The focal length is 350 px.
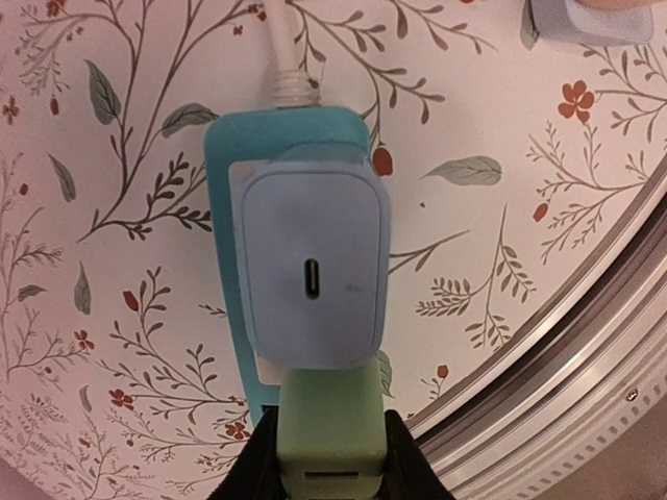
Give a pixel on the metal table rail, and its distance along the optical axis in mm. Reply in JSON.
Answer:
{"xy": [584, 365], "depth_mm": 158}

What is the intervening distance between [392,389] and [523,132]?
13.1cm

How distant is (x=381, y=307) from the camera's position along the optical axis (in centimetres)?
6.6

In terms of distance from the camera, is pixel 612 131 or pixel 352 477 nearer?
pixel 352 477

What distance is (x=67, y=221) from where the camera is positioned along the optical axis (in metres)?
0.140

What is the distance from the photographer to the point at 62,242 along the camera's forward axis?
5.68 inches

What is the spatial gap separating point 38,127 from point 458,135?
7.37 inches

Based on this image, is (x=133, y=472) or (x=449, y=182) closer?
(x=449, y=182)

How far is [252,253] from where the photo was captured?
0.204 feet

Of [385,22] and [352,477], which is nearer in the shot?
[352,477]

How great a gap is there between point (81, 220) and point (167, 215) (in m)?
0.050

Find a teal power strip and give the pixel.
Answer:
(224,261)

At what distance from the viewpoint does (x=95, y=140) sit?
0.412 ft

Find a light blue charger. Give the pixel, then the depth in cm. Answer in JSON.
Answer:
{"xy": [314, 271], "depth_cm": 6.3}

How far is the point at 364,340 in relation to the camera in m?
0.068

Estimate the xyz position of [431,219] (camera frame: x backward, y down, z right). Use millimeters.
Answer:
(-133, -10, 39)

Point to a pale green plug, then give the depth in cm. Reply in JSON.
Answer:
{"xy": [328, 411], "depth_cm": 7.6}

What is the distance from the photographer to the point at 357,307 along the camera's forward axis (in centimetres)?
6.5

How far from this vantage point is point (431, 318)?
0.149 m

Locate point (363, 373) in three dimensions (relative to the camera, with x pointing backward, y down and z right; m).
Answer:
(-0.085, 0.032, 0.008)

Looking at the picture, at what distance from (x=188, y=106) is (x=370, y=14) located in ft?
0.247
